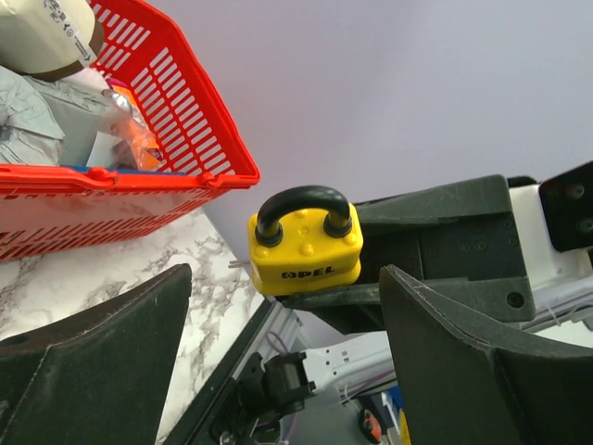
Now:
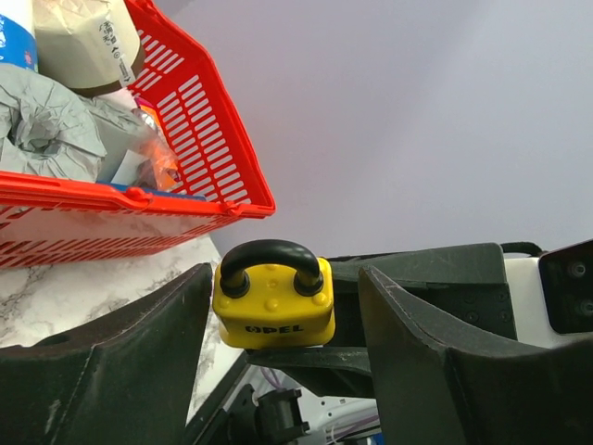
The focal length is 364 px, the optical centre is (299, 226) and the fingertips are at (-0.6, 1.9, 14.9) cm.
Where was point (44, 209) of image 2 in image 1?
[8, 197]
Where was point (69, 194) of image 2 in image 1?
[22, 179]
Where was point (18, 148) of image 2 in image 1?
out of view
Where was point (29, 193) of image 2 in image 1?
out of view
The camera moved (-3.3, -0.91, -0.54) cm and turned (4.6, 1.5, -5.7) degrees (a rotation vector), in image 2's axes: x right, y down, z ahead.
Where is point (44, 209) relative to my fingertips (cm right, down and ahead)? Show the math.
Match in image 1: (8, 197)
Lens distortion: small
Corrected for the turn = (8, 197) rotated by (-4.6, -1.5, 5.7) degrees = (-3, 196)
Parallax in x = -3 - 44 = -47 px
Pixels from centre = -3 - 299 = -302 px
Depth = (focal length * move right - pixels from centre * move ahead) / parallax = (364 * (-3.3) - (-302) * (-0.54)) / (-47) = (-1201.2 - 163.08) / (-47) = -1364.28 / (-47) = 29.0 cm
Right of the camera ≈ -20.6 cm
Down from the camera ≈ -1.4 cm
From the fingertips = (right, down, depth) - fingertips = (-20.6, -1.4, 29.0) - (-0.6, 1.9, 14.9) = (-20.0, -3.3, 14.1) cm
Between the fingers? no
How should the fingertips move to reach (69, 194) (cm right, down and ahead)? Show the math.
Match in image 1: (22, 179)
Lens distortion: small
Corrected for the turn = (22, 179) rotated by (-4.6, -1.5, 5.7) degrees = (14, 180)
Parallax in x = 14 - 69 = -55 px
Pixels from centre = 14 - 299 = -285 px
Depth = (focal length * move right - pixels from centre * move ahead) / parallax = (364 * (-3.3) - (-285) * (-0.54)) / (-55) = (-1201.2 - 153.9) / (-55) = -1355.1 / (-55) = 24.6 cm
Right of the camera ≈ -15.8 cm
Down from the camera ≈ -2.2 cm
From the fingertips = (right, down, depth) - fingertips = (-15.8, -2.2, 24.6) - (-0.6, 1.9, 14.9) = (-15.2, -4.1, 9.7) cm
Between the fingers? no
